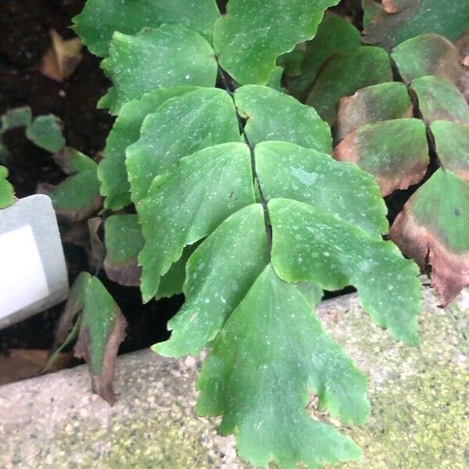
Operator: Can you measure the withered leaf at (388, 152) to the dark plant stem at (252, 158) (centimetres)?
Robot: About 5.0 cm apart.
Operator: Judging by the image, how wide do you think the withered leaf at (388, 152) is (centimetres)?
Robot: Roughly 2.6 cm.
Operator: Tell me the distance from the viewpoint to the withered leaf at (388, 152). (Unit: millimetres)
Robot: Depth: 302 mm.
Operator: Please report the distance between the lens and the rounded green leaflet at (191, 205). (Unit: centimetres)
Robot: The rounded green leaflet at (191, 205) sits about 28.1 cm away.
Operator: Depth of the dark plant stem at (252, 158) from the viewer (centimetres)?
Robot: 28.5 cm, roughly.
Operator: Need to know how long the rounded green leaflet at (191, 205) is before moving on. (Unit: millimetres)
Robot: Around 57 mm long.
